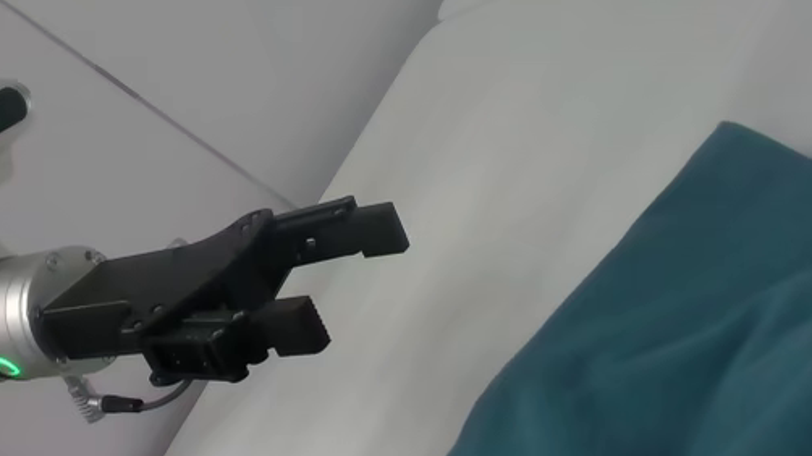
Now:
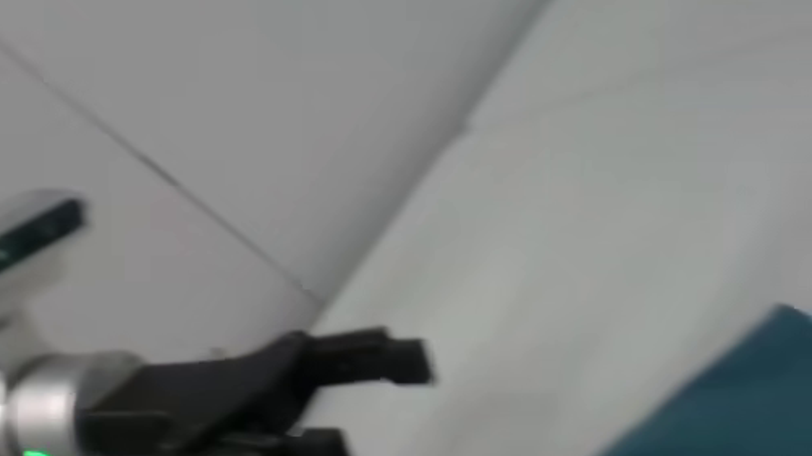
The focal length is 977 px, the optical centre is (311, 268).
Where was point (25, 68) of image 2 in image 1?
out of view
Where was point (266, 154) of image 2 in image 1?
[231, 60]
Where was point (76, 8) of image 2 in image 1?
out of view
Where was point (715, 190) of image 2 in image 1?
[692, 39]
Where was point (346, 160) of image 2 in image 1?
[315, 62]
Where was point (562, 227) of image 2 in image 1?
[536, 100]
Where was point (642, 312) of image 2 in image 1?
[621, 172]
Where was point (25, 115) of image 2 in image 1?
out of view
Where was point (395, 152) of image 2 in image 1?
[365, 50]
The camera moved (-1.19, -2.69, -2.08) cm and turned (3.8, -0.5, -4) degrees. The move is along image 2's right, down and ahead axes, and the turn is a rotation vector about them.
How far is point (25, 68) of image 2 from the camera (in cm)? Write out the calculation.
Match in image 1: out of view, so can't triangulate
Depth ≈ 86.3 cm
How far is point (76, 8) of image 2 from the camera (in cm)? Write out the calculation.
Match in image 1: out of view, so can't triangulate
Depth ≈ 87.5 cm
